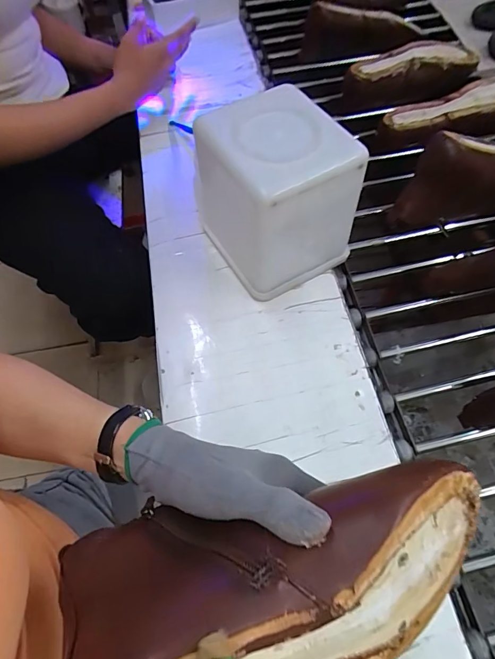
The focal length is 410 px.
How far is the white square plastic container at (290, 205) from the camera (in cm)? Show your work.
Edges: (281, 85), (280, 294)
Actual span ≈ 24.1 cm
Span in pixels = √((281 - 280)² + (294 - 85)²) = 209 px
Depth = focal length × actual span / span in pixels = 410 × 24.1 / 209 = 47.3 cm
